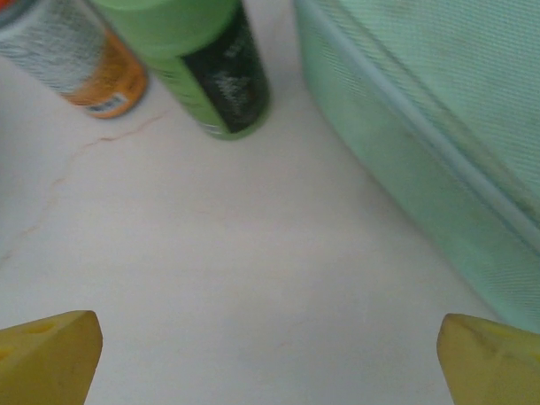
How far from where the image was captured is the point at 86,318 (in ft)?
0.287

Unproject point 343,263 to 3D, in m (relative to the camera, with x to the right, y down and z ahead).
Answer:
(0.038, 0.032, 0.180)

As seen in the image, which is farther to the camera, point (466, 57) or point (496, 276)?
point (496, 276)

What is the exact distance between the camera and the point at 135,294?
0.635 feet

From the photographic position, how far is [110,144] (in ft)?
0.711

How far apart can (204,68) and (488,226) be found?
113mm

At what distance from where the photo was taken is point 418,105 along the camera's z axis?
4.01 inches

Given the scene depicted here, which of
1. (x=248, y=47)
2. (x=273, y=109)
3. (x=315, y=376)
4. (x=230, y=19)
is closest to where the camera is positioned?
(x=230, y=19)

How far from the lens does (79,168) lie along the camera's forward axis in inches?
8.52

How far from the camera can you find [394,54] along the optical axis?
10.4 cm

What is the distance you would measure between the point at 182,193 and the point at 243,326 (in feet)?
0.270

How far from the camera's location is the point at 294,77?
207mm

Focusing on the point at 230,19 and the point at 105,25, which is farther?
the point at 105,25

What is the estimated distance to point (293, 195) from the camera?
19.2cm

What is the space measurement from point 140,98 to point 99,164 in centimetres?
4.9

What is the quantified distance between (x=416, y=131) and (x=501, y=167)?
1.01 inches

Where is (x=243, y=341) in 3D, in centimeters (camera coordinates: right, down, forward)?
(-1.4, 7.2, 17.9)

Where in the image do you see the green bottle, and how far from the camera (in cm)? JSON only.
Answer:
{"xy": [215, 67], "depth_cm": 13.7}
